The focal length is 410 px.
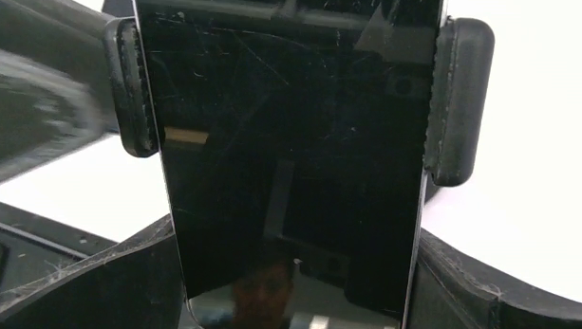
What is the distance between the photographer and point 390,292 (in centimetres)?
11.1

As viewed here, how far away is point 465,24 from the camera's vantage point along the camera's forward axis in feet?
0.274

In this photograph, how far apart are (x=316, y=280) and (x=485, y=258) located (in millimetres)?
224

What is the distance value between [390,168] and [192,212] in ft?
0.183

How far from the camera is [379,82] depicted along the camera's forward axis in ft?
0.301

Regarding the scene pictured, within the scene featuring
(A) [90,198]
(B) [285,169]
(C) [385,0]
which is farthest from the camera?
(A) [90,198]

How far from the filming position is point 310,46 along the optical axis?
0.092m

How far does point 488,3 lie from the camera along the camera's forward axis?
11.96 inches

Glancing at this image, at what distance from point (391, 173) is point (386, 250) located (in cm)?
2.2

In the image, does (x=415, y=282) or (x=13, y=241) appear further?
(x=13, y=241)

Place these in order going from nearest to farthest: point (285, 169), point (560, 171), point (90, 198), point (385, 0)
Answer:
1. point (385, 0)
2. point (285, 169)
3. point (560, 171)
4. point (90, 198)

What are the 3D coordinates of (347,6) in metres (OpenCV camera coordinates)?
(0.012, -0.033, 0.087)

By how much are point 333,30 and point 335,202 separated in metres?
0.042

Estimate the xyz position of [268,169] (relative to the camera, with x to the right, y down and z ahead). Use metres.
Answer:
(-0.006, 0.001, 0.106)

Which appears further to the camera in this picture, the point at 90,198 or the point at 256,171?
the point at 90,198

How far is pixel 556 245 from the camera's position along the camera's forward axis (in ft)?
0.916

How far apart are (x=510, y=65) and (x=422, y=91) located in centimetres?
25.1

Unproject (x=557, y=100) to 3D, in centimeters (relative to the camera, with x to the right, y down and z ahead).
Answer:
(18.9, -4.6, 28.6)

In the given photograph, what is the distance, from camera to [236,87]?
99 mm

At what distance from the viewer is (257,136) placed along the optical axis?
10.3cm

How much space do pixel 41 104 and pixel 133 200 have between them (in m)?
0.301

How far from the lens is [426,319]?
0.106m

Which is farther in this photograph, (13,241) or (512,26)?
(13,241)
